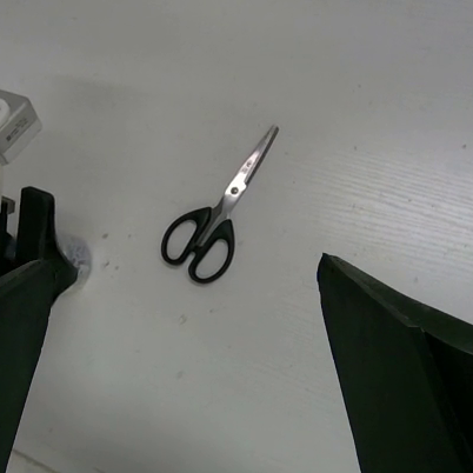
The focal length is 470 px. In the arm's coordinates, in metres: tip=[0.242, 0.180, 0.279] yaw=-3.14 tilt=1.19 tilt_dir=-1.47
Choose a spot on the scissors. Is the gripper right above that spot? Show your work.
Scissors: at (213, 222)
Where the gripper would land: (269, 319)
Offset right in the image ≈ -0.045 m
Offset up in the image ≈ 0.085 m
Image right, in the arm's axes = (cos(yaw), sin(yaw)) = (cos(-3.14), sin(-3.14)) = (-1.000, -0.002)
Image up, in the arm's axes = (-sin(yaw), cos(yaw)) = (0.002, -1.000)
Move = offset right * image right + offset up * image up = -0.045 * (-1.000, -0.002) + 0.085 * (0.002, -1.000) = (0.045, -0.085) m
New position = tip + move = (0.242, 0.180) + (0.045, -0.085) = (0.287, 0.095) m
Distance to move = sqrt(0.045^2 + (-0.085)^2) = 0.096 m
Lined up (within 0.02 m)? 0.096 >= 0.02, so no
